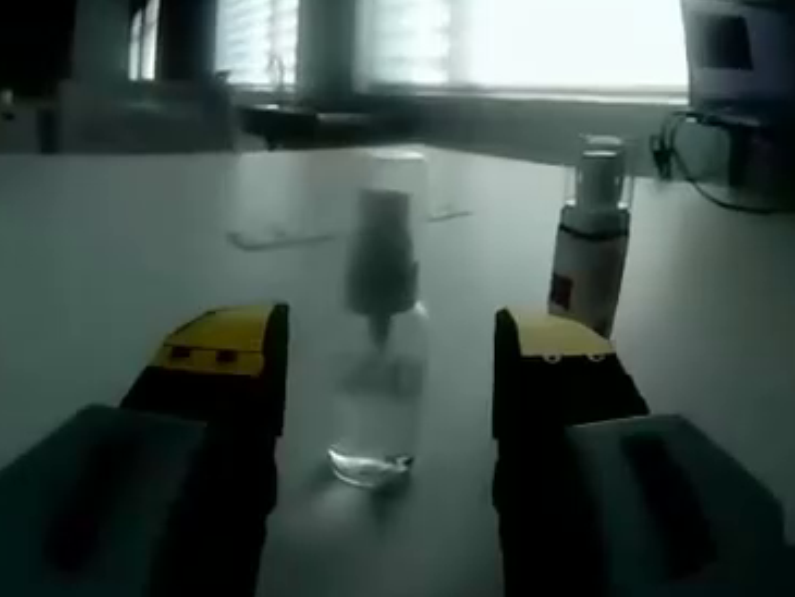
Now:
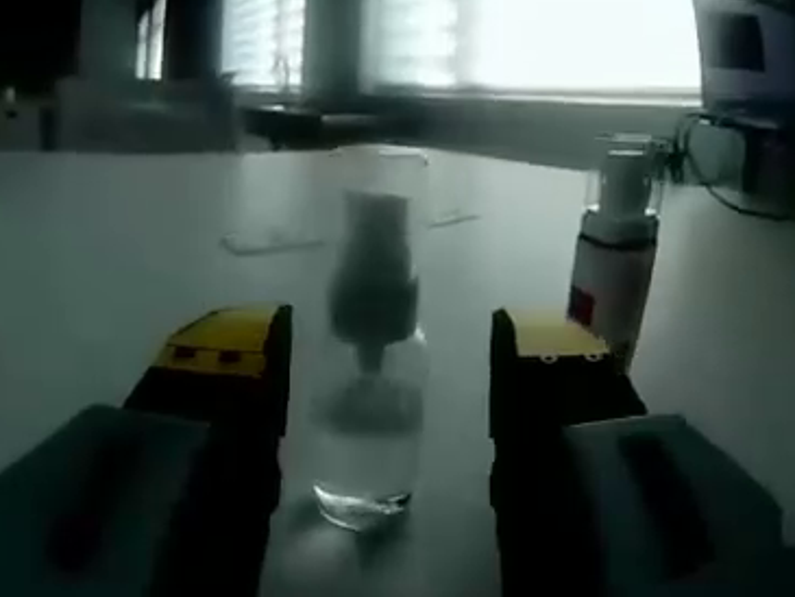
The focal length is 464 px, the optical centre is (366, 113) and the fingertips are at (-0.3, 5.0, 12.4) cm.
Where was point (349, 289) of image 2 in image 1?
[363, 270]
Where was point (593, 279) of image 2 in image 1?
[571, 266]
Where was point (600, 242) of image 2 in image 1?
[577, 233]
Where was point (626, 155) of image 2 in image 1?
[599, 155]
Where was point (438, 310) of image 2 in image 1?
[435, 300]
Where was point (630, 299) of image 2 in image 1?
[605, 284]
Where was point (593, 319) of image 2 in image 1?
[571, 302]
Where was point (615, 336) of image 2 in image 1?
[592, 317]
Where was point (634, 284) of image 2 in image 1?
[609, 270]
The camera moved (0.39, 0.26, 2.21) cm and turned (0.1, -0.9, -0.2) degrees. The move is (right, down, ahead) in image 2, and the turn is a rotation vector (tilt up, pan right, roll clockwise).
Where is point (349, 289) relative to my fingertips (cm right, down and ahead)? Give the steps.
Same point in image 1: (363, 270)
Lens distortion: too large to triangulate
Depth ≈ 10.0 cm
Right of the camera ≈ -0.4 cm
Down from the camera ≈ 4.0 cm
From the fingertips = (right, down, depth) − fingertips = (-0.4, 4.0, 10.0) − (-0.3, 5.0, 12.4) = (-0.1, -1.0, -2.4) cm
Would the fingertips close on that exact spot? maybe
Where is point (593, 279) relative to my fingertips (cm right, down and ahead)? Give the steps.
Same point in image 1: (571, 266)
Lens distortion: too large to triangulate
Depth ≈ 15.7 cm
Right of the camera ≈ 8.9 cm
Down from the camera ≈ 6.5 cm
From the fingertips = (right, down, depth) − fingertips = (8.9, 6.5, 15.7) − (-0.3, 5.0, 12.4) = (9.2, 1.5, 3.3) cm
Would the fingertips close on that exact spot? no
